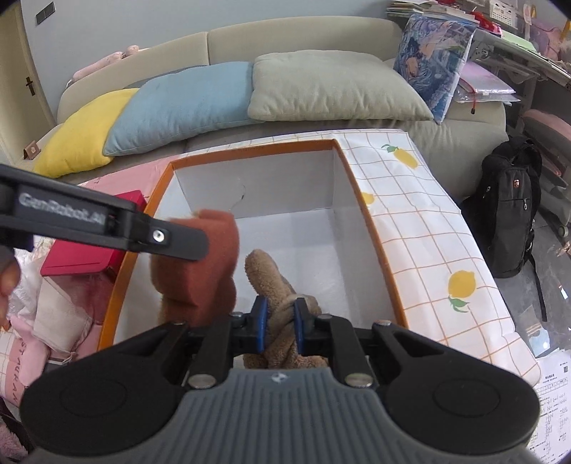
Would you say the point at (x=231, y=139) is behind the tan plush toy @ (x=274, y=285), depth-wise, from the camera's view?
=> Yes
What is the distance between the camera and the point at (x=277, y=57) in m? Leave out the unit.
=> 0.677
Could you check if the point at (x=443, y=57) is closer to the camera than 0.2 m?
=> No
In terms of distance from the camera, does the point at (x=499, y=238) exceed the point at (x=131, y=242)?
=> Yes
Estimate the distance from the camera to the point at (x=481, y=313). Report lengths in m. Leave out the unit.
=> 0.243
How far is it from the tan plush toy @ (x=274, y=285) over to the point at (x=499, y=238) in m? Leave out the unit.
=> 0.770
How far away from the viewer does the point at (x=158, y=169) sit in m? Leave out the unit.
=> 0.528
